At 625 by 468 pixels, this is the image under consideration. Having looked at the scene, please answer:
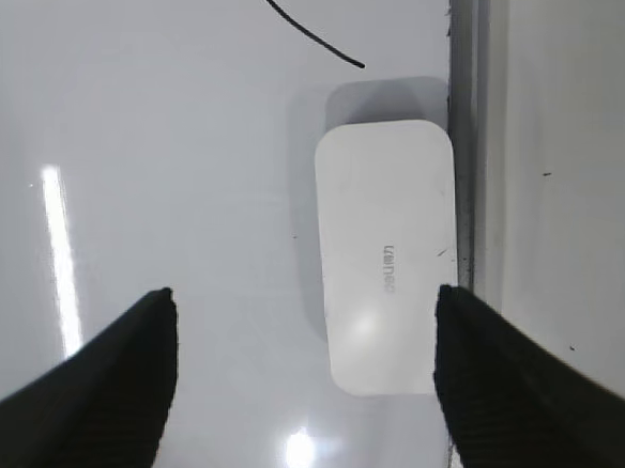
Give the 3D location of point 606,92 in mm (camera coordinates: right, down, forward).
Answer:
(136, -66, 243)

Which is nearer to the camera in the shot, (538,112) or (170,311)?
(170,311)

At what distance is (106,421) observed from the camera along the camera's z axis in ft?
0.268

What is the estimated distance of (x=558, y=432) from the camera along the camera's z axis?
0.070 metres

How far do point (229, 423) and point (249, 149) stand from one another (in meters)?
0.158

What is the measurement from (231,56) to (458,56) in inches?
4.21

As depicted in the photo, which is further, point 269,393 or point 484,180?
point 269,393

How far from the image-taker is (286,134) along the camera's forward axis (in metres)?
0.258

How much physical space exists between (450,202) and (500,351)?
14.2cm

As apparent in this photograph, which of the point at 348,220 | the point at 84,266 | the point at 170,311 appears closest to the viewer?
the point at 170,311

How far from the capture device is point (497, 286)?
27.1cm

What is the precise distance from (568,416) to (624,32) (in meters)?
0.226

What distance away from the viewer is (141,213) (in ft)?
0.915

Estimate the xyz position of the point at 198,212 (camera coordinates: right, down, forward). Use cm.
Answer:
(-6.0, -1.2, 27.5)

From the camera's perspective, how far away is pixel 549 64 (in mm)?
242

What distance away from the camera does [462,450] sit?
0.107m

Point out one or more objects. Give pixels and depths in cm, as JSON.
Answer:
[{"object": "eraser", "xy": [387, 255], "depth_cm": 23.8}]

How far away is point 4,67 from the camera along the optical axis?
267 mm
